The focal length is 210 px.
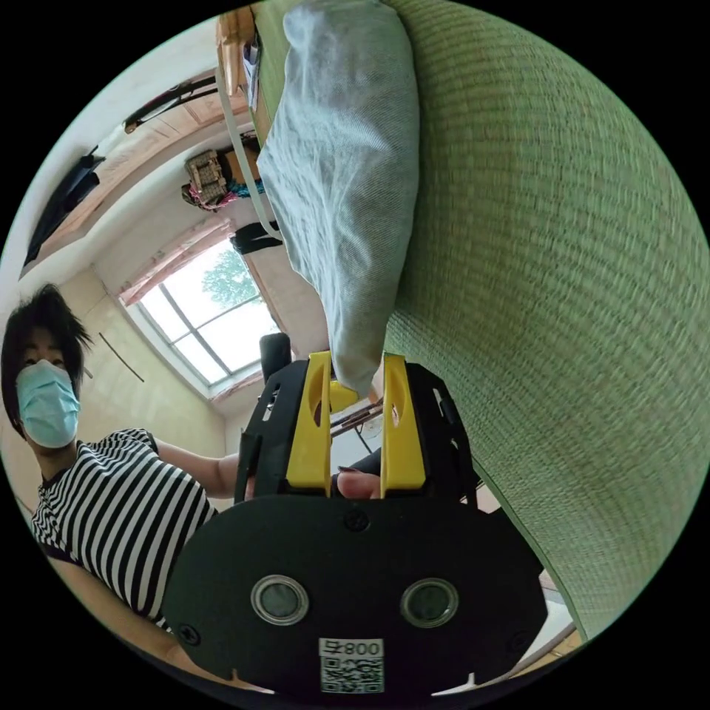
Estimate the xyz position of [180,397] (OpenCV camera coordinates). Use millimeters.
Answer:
(-3138, 623, 2812)

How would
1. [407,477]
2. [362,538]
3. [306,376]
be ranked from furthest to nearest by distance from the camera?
[306,376], [407,477], [362,538]

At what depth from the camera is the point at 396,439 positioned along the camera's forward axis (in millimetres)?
73

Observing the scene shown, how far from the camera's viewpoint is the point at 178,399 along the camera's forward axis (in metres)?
2.756

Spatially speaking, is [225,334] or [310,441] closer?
[310,441]

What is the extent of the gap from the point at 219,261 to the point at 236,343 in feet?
5.016

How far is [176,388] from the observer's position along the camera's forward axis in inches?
110.19

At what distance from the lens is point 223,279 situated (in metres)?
2.558

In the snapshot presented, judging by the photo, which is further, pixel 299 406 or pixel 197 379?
pixel 197 379

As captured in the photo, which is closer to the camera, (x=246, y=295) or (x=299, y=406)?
(x=299, y=406)

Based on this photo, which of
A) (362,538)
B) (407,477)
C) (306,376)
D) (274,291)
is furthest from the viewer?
(274,291)

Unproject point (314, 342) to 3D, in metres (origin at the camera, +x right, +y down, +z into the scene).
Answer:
(-0.809, -0.351, 3.665)

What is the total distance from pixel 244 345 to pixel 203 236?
6.715 feet

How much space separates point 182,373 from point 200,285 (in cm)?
166.7

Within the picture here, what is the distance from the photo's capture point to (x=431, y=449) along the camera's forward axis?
0.228ft

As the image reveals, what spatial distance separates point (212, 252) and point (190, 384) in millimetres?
2421

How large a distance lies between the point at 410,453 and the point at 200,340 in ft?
13.388

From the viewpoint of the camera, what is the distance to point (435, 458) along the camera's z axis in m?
0.066

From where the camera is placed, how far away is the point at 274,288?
2.770 meters

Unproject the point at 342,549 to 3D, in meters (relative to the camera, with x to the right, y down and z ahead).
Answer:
(-0.004, 0.045, 0.038)

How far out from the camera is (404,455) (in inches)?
2.68

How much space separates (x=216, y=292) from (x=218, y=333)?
2.580 ft

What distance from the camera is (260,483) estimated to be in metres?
0.057
